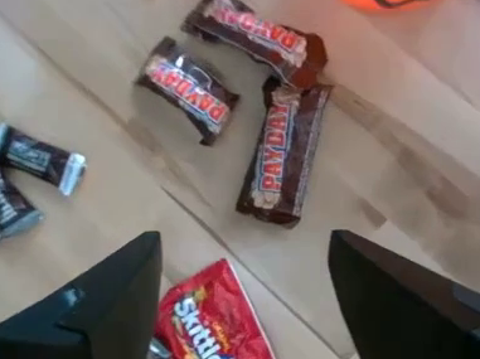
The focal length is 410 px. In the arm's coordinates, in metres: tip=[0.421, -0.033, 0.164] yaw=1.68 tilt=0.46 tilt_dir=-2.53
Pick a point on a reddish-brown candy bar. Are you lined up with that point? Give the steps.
Reddish-brown candy bar: pixel (276, 179)
Going straight down, the gripper lands at: (292, 224)
Gap right in the picture: about -0.010 m
Gap up in the picture: about 0.028 m
Picture right, in the arm's axes = (cos(yaw), sin(yaw)) = (cos(1.68), sin(1.68)) = (-0.109, 0.994)
Picture up, in the arm's axes = (-sin(yaw), cos(yaw)) = (-0.994, -0.109)
Move = gap right * picture right + gap up * picture up = -0.010 * (-0.109, 0.994) + 0.028 * (-0.994, -0.109) = (-0.027, -0.013) m
New position = tip + move = (0.421, -0.033) + (-0.027, -0.013) = (0.394, -0.046) m
Length of the move = sqrt((-0.027)^2 + (-0.013)^2) = 0.030 m
Lined up (within 0.02 m)? 0.030 >= 0.02, so no
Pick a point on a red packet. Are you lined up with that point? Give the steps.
Red packet: pixel (209, 329)
Going straight down, the gripper lands at: (292, 224)
Gap right in the picture: about -0.054 m
Gap up in the picture: about -0.069 m
Picture right, in the arm's axes = (cos(yaw), sin(yaw)) = (cos(1.68), sin(1.68)) = (-0.109, 0.994)
Picture up, in the arm's axes = (-sin(yaw), cos(yaw)) = (-0.994, -0.109)
Move = gap right * picture right + gap up * picture up = -0.054 * (-0.109, 0.994) + (-0.069) * (-0.994, -0.109) = (0.074, -0.046) m
New position = tip + move = (0.421, -0.033) + (0.074, -0.046) = (0.495, -0.079) m
Length of the move = sqrt(0.074^2 + (-0.046)^2) = 0.087 m
Lined up (within 0.02 m)? 0.087 >= 0.02, so no
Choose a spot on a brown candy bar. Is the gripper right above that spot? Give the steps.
Brown candy bar: pixel (223, 20)
Going straight down, the gripper lands at: (292, 224)
Gap right in the picture: about -0.042 m
Gap up in the picture: about 0.129 m
Picture right, in the arm's axes = (cos(yaw), sin(yaw)) = (cos(1.68), sin(1.68)) = (-0.109, 0.994)
Picture up, in the arm's axes = (-sin(yaw), cos(yaw)) = (-0.994, -0.109)
Move = gap right * picture right + gap up * picture up = -0.042 * (-0.109, 0.994) + 0.129 * (-0.994, -0.109) = (-0.124, -0.056) m
New position = tip + move = (0.421, -0.033) + (-0.124, -0.056) = (0.297, -0.089) m
Length of the move = sqrt((-0.124)^2 + (-0.056)^2) = 0.136 m
Lined up (within 0.02 m)? 0.136 >= 0.02, so no
